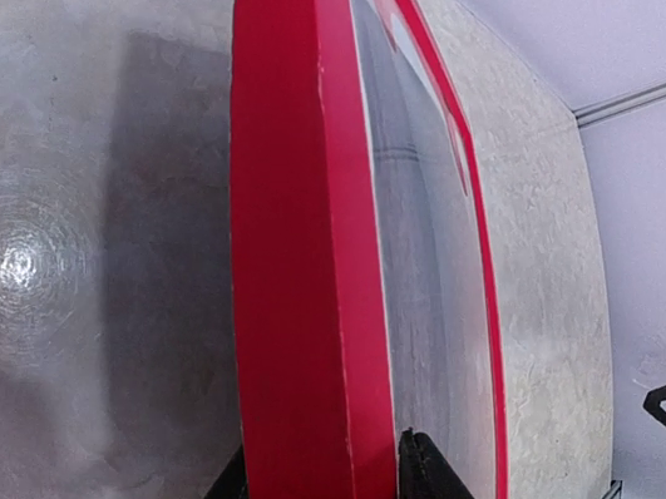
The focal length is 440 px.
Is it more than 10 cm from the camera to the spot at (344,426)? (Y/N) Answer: N
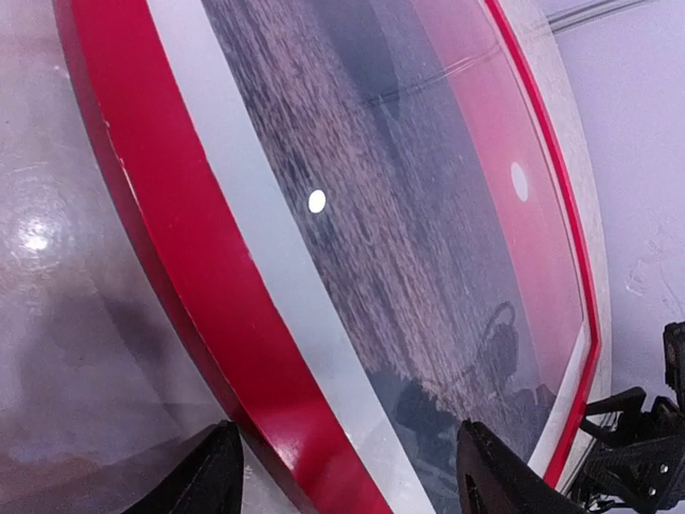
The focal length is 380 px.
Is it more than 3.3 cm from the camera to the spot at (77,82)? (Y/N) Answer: Y
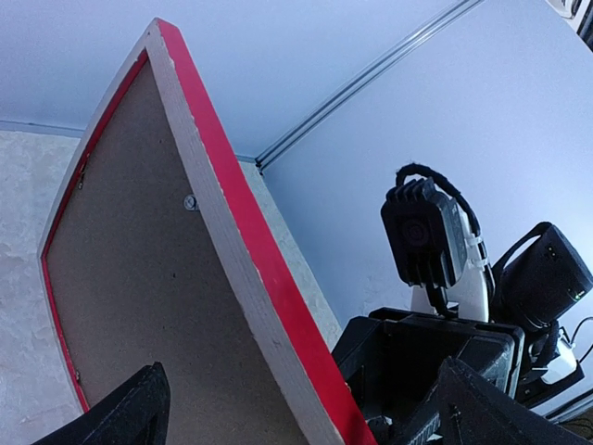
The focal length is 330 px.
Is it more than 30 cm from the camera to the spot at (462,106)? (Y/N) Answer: Y
